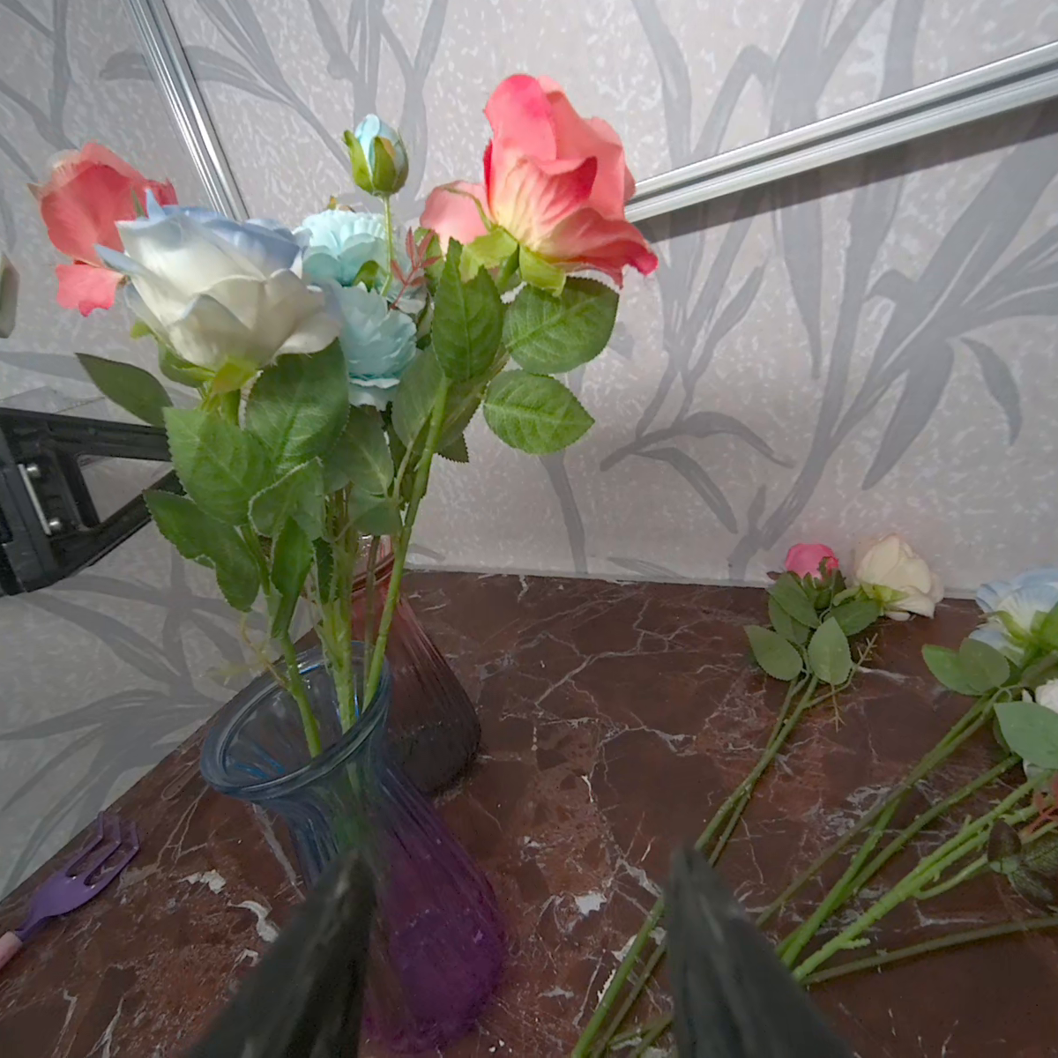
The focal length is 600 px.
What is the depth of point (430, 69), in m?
0.61
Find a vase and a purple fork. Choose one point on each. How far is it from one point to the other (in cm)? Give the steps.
Vase: at (346, 802), depth ≈ 29.8 cm
Purple fork: at (87, 872), depth ≈ 57.1 cm
Gap across the image ≈ 37.0 cm
Depth gap = 57.1 - 29.8 = 27.3 cm
Distance = sqrt(gap across the image^2 + depth gap^2) = sqrt(37.0^2 + 27.3^2) = 46.0 cm
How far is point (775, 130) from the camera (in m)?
0.50
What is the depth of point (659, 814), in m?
0.45
